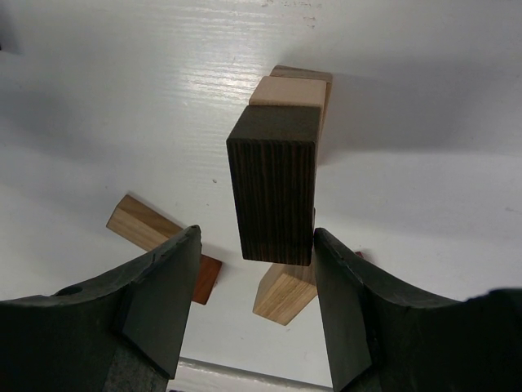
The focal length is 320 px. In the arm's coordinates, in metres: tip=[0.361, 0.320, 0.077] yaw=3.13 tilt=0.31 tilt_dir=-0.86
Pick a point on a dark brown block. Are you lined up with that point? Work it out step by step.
Dark brown block: pixel (273, 192)
Spot straight below the gripper: (255, 234)
Offset right in the picture ≈ 0.012 m
Offset up in the picture ≈ 0.035 m
Picture right, in the arm's axes = (cos(yaw), sin(yaw)) = (cos(3.13), sin(3.13)) = (-1.000, 0.012)
Picture up, in the arm's axes = (-sin(yaw), cos(yaw)) = (-0.012, -1.000)
Move = offset right · picture right + offset up · picture up = 0.012 · (-1.000, 0.012) + 0.035 · (-0.012, -1.000) = (-0.012, -0.035) m
Target = tip + move = (0.361, 0.320) + (-0.012, -0.035) = (0.349, 0.285) m
Length of the move = √((-0.012)² + (-0.035)²) = 0.037 m
Lined up (within 0.02 m)? 0.037 ≥ 0.02, so no
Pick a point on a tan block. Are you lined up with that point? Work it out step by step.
Tan block: pixel (287, 90)
Spot straight below the gripper: (255, 234)
Offset right in the picture ≈ 0.008 m
Offset up in the picture ≈ 0.058 m
Picture right, in the arm's axes = (cos(yaw), sin(yaw)) = (cos(3.13), sin(3.13)) = (-1.000, 0.012)
Picture up, in the arm's axes = (-sin(yaw), cos(yaw)) = (-0.012, -1.000)
Move = offset right · picture right + offset up · picture up = 0.008 · (-1.000, 0.012) + 0.058 · (-0.012, -1.000) = (-0.009, -0.058) m
Target = tip + move = (0.361, 0.320) + (-0.009, -0.058) = (0.352, 0.262) m
Length of the move = √((-0.009)² + (-0.058)²) = 0.059 m
Lined up (within 0.02 m)? 0.059 ≥ 0.02, so no
